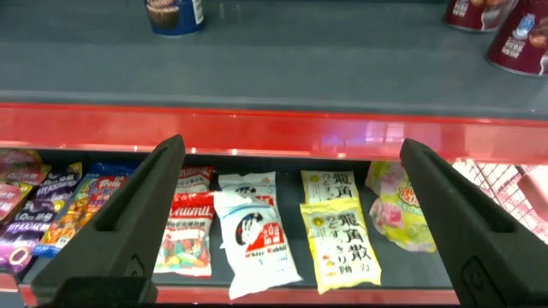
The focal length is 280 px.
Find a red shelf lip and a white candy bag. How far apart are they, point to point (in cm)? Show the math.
Red shelf lip: at (71, 127), depth: about 21.9 cm
White candy bag: at (259, 257), depth: about 46.3 cm
Gap in the image plane: about 22.9 cm
Depth gap = 46.3 - 21.9 = 24.4 cm
Total distance = sqrt(gap in the image plane^2 + depth gap^2) = sqrt(22.9^2 + 24.4^2) = 33.5 cm
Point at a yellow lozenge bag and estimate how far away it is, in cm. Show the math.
Location: (347, 266)
Edge pixels: (332, 200), (350, 286)
Apparent size = sqrt((350 - 332)^2 + (286 - 200)^2) = 88 px
Actual size: about 15.8 cm
Depth = focal length * actual size / apparent size = 280 * 15.8 / 88 = 50.3 cm
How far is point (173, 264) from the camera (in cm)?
47.8
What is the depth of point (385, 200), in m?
0.497
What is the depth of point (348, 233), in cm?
50.9
